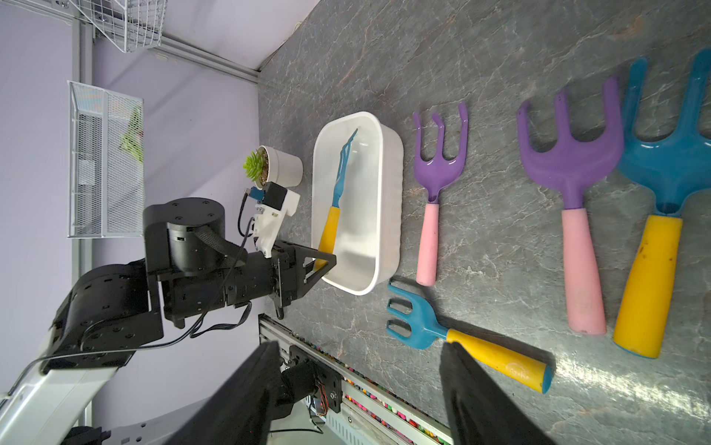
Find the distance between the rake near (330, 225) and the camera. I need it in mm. 394 mm.
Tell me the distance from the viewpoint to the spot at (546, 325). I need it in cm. 25.5 cm.
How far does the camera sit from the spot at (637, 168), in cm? 20.5 cm.
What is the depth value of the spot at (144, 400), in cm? 60.3 cm.
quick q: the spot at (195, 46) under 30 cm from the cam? No.
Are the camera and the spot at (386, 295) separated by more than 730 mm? No.
